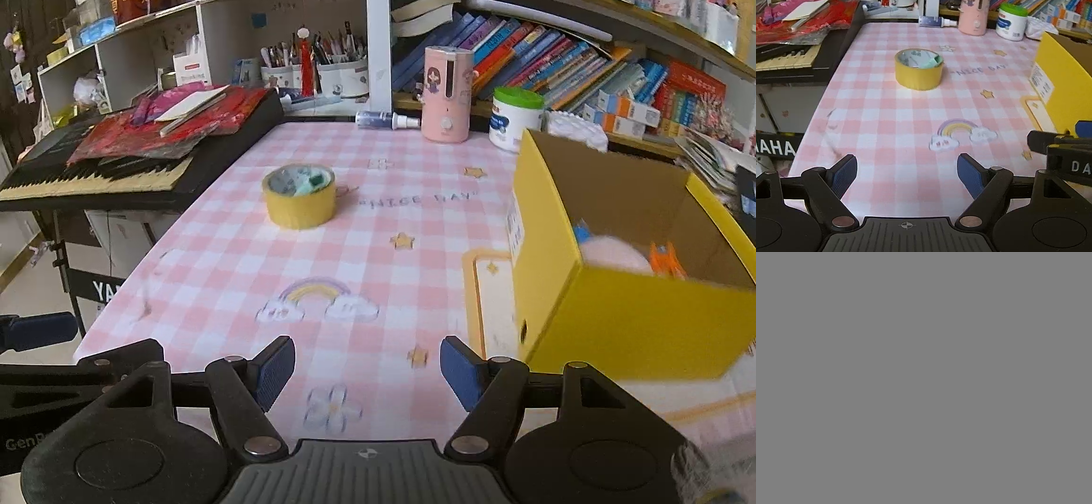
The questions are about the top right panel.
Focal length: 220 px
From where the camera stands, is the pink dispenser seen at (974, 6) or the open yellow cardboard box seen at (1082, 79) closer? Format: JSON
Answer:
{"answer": "open yellow cardboard box"}
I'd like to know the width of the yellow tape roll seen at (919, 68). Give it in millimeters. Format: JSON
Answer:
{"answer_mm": 84}
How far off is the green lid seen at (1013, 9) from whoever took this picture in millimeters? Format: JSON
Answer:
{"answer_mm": 541}
